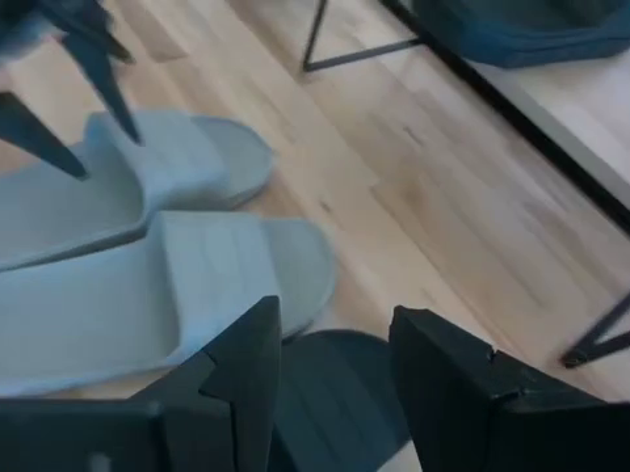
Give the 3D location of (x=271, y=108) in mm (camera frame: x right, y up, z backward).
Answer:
(-47, 135, -450)

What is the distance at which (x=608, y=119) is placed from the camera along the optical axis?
0.31 metres

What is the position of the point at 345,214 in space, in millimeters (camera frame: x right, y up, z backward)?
(28, 20, -398)

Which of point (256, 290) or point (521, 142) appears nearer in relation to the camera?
point (256, 290)

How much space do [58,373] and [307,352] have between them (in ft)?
0.50

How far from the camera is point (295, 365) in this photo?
0.26m

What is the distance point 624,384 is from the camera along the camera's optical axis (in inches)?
14.69

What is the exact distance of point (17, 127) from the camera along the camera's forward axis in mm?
233

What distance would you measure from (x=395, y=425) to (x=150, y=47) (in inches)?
17.30

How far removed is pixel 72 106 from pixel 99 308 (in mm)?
220

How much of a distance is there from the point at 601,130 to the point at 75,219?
0.38m

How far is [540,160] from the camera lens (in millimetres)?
517

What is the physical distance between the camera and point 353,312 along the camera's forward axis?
34.6cm

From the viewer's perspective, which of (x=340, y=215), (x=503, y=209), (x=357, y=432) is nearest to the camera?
(x=357, y=432)

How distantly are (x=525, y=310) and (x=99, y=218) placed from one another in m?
0.37

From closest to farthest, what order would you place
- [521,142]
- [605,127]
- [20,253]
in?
[20,253], [605,127], [521,142]

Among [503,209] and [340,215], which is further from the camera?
[503,209]

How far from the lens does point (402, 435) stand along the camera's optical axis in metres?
0.27

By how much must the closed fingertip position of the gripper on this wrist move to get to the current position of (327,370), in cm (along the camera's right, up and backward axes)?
(0.2, -6.4, -15.2)

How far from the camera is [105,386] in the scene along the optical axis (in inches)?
10.37

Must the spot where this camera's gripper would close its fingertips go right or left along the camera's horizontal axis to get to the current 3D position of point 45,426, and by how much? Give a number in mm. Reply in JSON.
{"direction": "left", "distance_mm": 28}

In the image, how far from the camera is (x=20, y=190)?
0.981ft

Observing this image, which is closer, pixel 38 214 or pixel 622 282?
pixel 38 214

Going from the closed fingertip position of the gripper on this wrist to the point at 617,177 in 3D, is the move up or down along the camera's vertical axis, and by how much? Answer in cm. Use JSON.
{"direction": "up", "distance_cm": 5.7}

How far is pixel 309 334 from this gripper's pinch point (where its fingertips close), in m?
0.19

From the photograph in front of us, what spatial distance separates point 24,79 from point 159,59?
131 mm

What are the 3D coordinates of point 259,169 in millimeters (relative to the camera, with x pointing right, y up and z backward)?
(-50, 58, -372)
